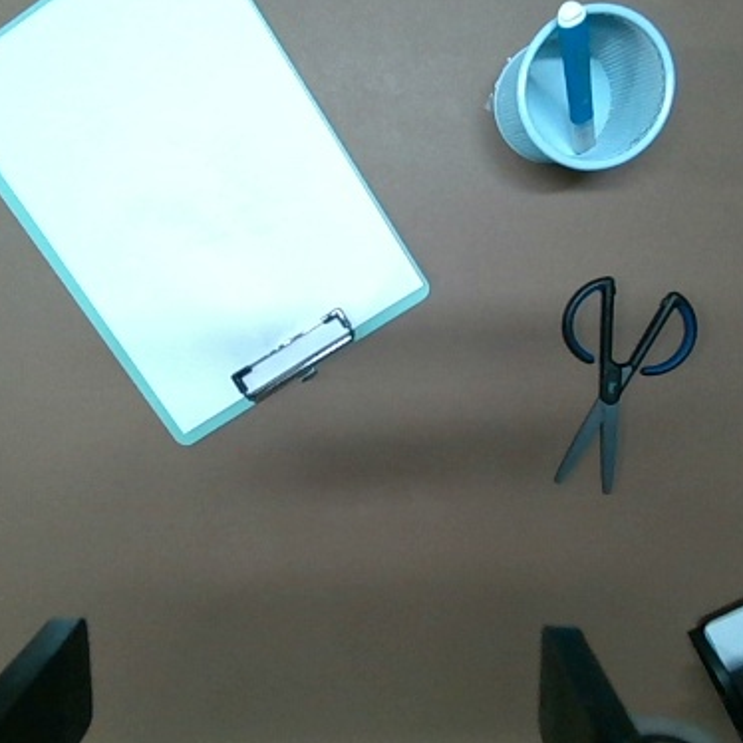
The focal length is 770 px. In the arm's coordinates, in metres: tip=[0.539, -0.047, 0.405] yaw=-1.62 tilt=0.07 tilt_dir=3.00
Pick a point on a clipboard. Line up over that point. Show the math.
Clipboard: pixel (171, 165)
Where the gripper would land: (355, 341)
Gap right in the picture ≈ -0.126 m
Gap up in the picture ≈ 0.126 m
Picture right, in the arm's axes = (cos(yaw), sin(yaw)) = (cos(-1.62), sin(-1.62)) = (-0.049, -0.999)
Picture up, in the arm's axes = (-sin(yaw), cos(yaw)) = (0.999, -0.049)
Move = gap right * picture right + gap up * picture up = -0.126 * (-0.049, -0.999) + 0.126 * (0.999, -0.049) = (0.132, 0.120) m
New position = tip + move = (0.539, -0.047) + (0.132, 0.120) = (0.671, 0.073) m
Length of the move = sqrt(0.132^2 + 0.120^2) = 0.178 m
Lined up to begin with (within 0.02 m)? 0.178 >= 0.02, so no
